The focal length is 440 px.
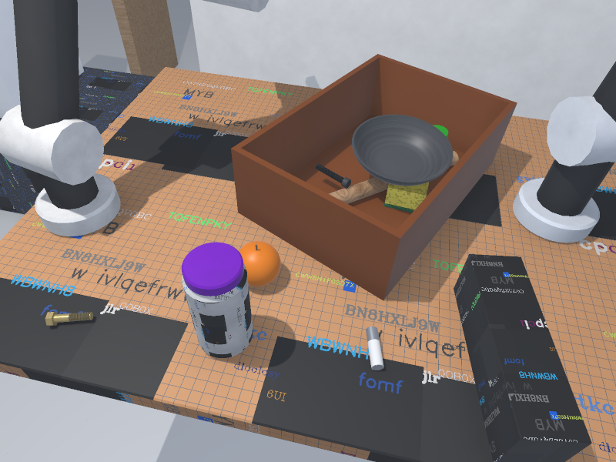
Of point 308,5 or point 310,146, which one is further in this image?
point 308,5

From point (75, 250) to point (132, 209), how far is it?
10.3cm

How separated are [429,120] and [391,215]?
23.6cm

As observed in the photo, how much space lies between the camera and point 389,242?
1.673 feet

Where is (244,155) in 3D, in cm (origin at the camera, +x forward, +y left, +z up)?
(59.0, 8.4, 10.1)

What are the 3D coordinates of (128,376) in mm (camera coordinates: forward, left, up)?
(499, 201, -163)

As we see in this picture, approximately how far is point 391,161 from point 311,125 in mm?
142

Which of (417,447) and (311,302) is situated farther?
(311,302)

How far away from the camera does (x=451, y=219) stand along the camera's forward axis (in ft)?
2.267

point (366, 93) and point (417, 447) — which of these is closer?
point (417, 447)

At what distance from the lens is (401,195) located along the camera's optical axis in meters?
0.675

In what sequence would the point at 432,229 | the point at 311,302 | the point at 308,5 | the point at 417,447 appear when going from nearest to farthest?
the point at 417,447 < the point at 311,302 < the point at 432,229 < the point at 308,5

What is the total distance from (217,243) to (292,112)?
292 mm

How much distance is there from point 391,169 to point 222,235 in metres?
0.279

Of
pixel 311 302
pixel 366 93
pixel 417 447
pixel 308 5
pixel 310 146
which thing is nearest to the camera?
pixel 417 447

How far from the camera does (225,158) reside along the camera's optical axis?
778 millimetres

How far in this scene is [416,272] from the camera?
61.5 cm

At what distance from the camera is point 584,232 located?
64.9 cm

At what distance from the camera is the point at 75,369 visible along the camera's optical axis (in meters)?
0.502

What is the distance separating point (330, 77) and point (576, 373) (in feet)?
2.889

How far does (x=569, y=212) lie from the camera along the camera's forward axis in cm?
65.0

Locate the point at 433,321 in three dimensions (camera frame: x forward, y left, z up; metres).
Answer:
(0.562, -0.159, -0.114)

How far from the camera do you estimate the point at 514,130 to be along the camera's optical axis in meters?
0.871
